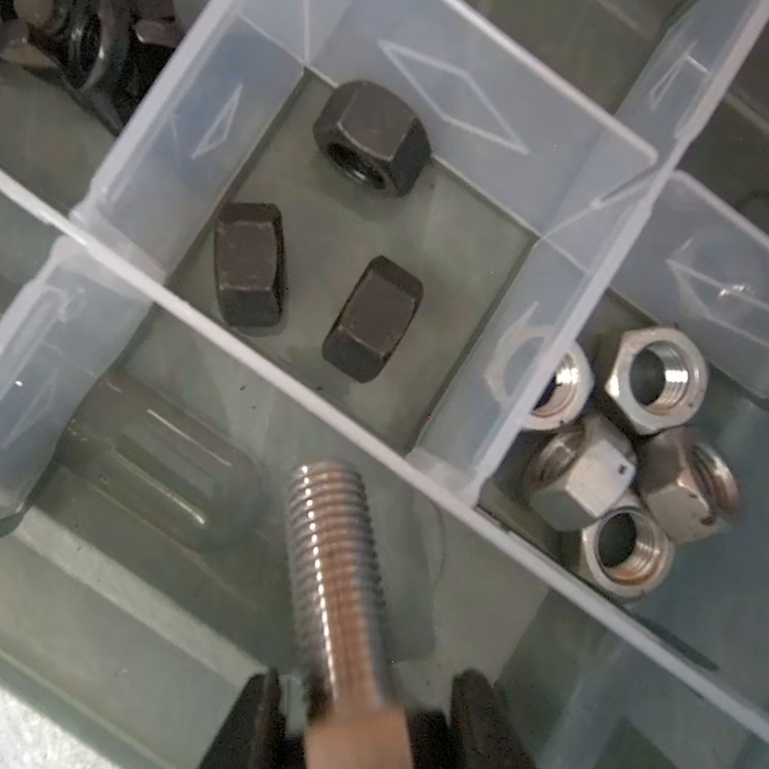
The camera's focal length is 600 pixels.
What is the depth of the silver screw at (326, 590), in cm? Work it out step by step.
True size ~ 1.3 cm
Edges: (293, 594), (380, 584)
Size in pixels = sqrt((380 - 293)**2 + (594 - 584)**2) = 88 px
Depth = focal length * true size / size in pixels = 600 * 1.3 / 88 = 8.9 cm
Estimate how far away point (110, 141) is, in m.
0.146
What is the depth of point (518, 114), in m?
0.111
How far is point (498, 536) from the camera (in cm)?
9.4
